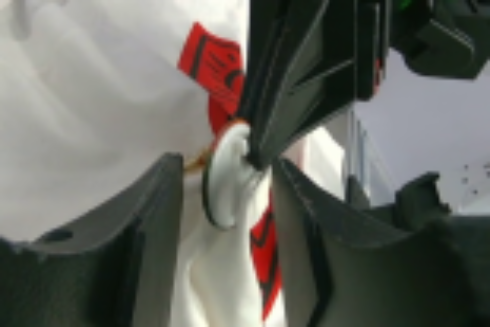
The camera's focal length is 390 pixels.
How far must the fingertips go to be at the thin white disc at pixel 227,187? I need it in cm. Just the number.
1.0

